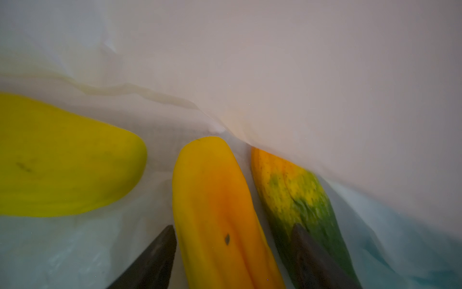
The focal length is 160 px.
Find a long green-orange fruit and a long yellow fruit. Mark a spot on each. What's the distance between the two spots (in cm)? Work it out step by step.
Long green-orange fruit: at (294, 198), depth ≈ 11.4 cm
Long yellow fruit: at (228, 258), depth ≈ 8.2 cm
Difference across the image ≈ 4.9 cm
Depth difference = 11.4 − 8.2 = 3.2 cm
Total distance = √(difference across the image² + depth difference²) = √(4.9² + 3.2²) = 5.9 cm
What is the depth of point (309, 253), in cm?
7.2
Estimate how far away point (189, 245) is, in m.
0.082
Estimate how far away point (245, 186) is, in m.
0.108
